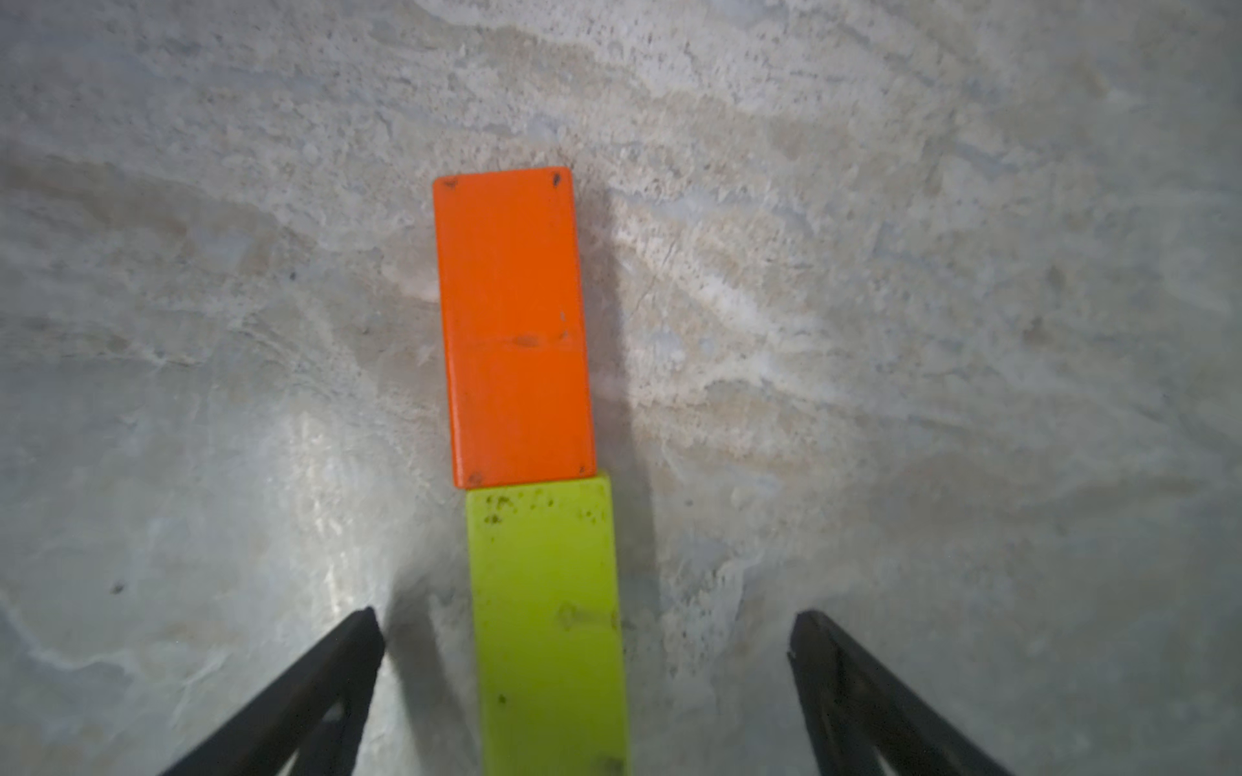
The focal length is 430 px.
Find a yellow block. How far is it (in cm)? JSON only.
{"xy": [541, 529], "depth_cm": 8.9}
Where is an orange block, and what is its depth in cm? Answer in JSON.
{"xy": [506, 240], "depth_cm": 9.1}
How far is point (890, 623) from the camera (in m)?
0.105
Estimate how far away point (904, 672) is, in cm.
10.5
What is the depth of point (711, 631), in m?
0.104
